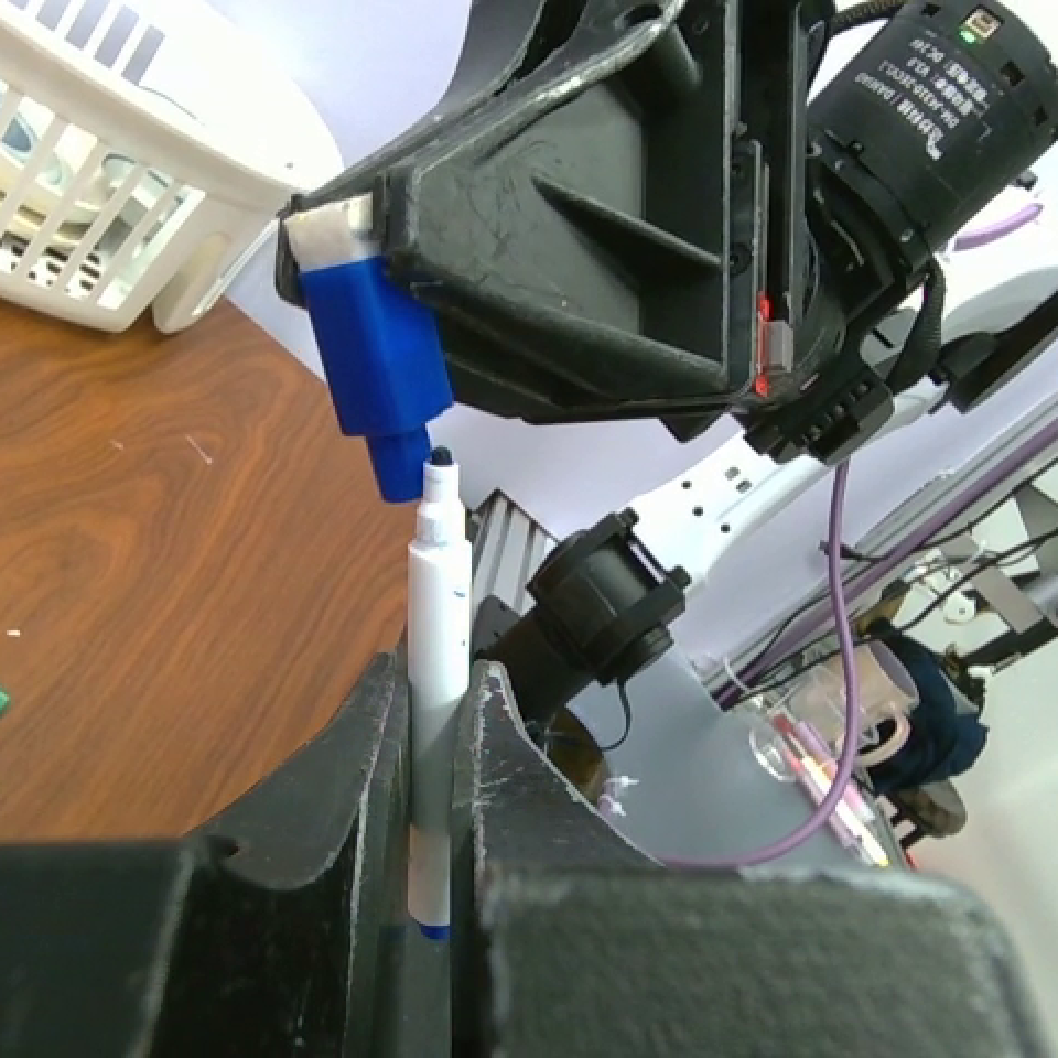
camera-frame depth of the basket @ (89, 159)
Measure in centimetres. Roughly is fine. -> 45 cm
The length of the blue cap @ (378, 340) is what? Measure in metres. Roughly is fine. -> 0.03 m
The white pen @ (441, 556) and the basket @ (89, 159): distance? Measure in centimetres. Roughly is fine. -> 43 cm
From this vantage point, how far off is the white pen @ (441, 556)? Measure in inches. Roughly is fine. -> 5 in
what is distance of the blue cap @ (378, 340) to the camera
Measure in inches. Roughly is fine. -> 4 in
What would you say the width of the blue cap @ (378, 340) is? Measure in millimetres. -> 16 mm
